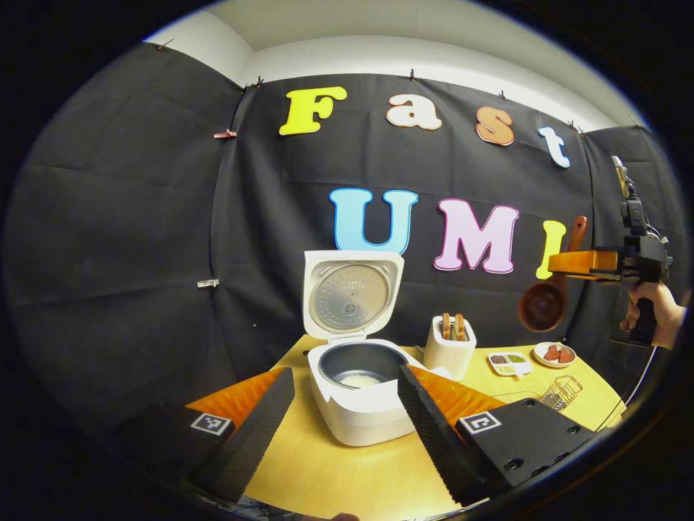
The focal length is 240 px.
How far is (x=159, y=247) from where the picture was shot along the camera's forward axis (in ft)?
1.97

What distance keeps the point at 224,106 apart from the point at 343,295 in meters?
1.10

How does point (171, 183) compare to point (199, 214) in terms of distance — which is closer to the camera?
point (171, 183)

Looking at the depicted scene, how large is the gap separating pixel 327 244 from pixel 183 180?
2.094ft

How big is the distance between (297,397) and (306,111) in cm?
117.4

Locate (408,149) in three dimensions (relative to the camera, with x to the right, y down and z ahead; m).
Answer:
(0.244, -0.493, 0.788)

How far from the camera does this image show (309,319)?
0.50 m

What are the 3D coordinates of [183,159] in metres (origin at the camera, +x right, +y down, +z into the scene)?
(-0.614, -0.442, 0.640)

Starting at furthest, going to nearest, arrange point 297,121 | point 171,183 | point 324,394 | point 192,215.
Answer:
point 297,121 > point 192,215 > point 171,183 > point 324,394

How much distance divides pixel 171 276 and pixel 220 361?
511mm

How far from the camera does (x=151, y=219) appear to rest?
1.825 feet

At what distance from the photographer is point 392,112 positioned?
0.77 meters

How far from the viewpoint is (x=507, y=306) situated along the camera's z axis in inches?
31.59

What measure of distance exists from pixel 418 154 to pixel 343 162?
0.29 m

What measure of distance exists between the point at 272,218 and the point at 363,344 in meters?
0.63

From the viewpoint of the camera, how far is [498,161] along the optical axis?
2.436 feet

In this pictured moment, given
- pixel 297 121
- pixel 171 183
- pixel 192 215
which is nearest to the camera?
pixel 171 183

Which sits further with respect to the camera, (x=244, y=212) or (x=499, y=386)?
(x=244, y=212)

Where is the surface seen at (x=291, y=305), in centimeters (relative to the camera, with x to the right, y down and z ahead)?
(-22.4, 20.5, 90.4)

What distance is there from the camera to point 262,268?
35.54 inches

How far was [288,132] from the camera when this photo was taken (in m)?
0.82

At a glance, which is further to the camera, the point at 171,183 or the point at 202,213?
the point at 202,213

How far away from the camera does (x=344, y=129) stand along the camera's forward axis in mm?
803
